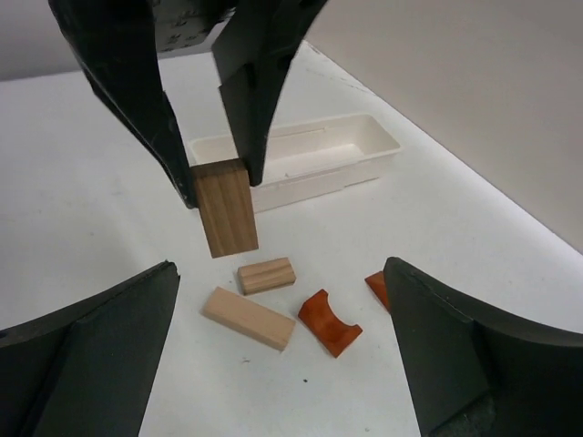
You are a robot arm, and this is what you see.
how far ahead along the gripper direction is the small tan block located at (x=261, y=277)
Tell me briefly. Still 12.4 cm.
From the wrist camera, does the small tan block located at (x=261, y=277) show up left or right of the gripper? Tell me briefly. Left, I think.
